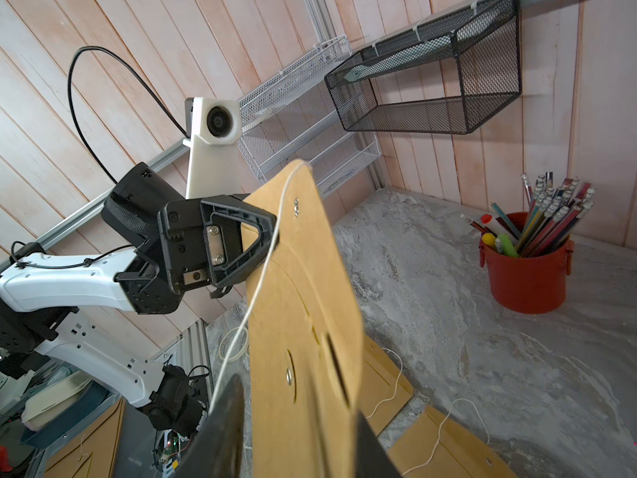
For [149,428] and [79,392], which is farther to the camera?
[79,392]

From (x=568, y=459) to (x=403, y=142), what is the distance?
2.110 ft

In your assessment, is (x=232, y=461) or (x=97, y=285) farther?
(x=97, y=285)

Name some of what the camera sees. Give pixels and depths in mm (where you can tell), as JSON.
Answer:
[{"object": "paper", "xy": [292, 310]}, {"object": "red pen cup", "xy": [525, 277], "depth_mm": 421}]

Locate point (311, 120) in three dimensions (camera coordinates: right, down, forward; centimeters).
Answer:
(-2.4, -29.9, 72.0)

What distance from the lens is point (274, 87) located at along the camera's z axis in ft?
1.981

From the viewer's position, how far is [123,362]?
0.415 m

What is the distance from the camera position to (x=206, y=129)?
0.190 m

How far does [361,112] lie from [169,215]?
0.645m

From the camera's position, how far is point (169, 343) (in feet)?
2.589

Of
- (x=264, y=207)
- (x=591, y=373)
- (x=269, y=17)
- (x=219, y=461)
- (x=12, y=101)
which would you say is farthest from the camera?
(x=269, y=17)

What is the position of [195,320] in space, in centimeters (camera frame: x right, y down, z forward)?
(-38.9, 23.9, 80.0)

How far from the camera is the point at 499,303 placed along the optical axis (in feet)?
1.616

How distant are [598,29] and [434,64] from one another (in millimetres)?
227

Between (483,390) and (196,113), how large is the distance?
0.487 meters

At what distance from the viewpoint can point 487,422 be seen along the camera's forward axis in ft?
1.264

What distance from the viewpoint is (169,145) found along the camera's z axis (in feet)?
2.058

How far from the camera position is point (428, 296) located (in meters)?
0.557
